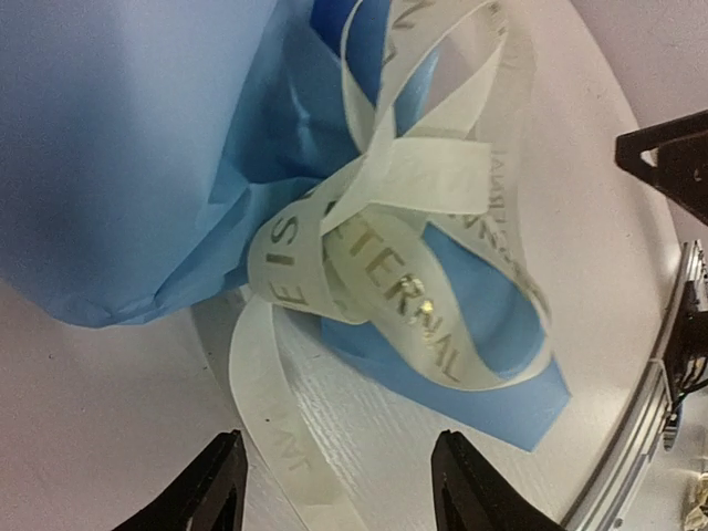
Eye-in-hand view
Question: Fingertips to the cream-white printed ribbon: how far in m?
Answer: About 0.053 metres.

